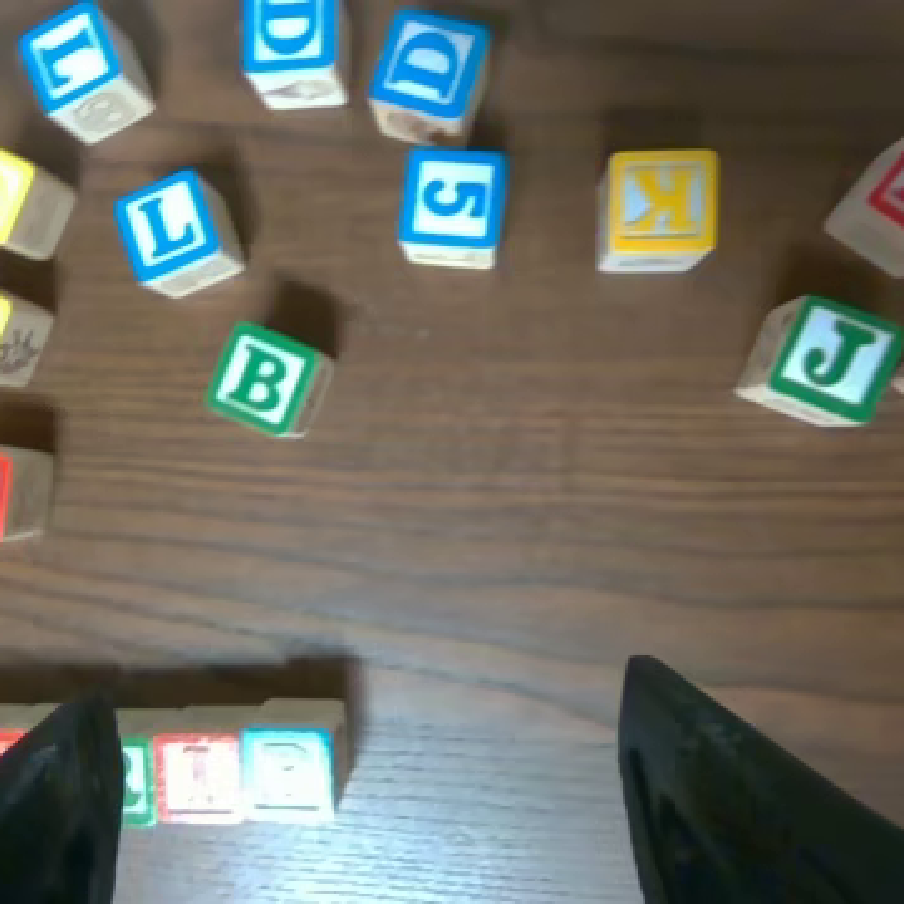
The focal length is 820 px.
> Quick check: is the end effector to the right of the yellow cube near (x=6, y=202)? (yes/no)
Yes.
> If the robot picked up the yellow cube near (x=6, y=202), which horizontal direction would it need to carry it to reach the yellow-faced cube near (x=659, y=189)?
Right.
